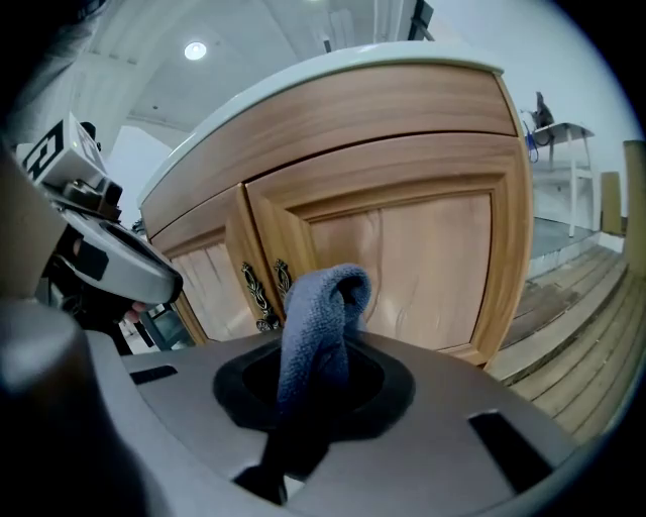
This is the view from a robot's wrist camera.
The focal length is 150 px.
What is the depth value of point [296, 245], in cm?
Point [296, 245] sits about 13.8 cm away.
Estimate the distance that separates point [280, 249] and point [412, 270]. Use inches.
4.9 in or so.
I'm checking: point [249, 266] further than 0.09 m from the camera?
Yes.
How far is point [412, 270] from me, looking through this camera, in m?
I'd estimate 0.126 m.
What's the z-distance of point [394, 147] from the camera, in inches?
Estimated at 3.7 in.
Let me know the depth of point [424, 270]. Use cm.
Somewhere near 12.3 cm.
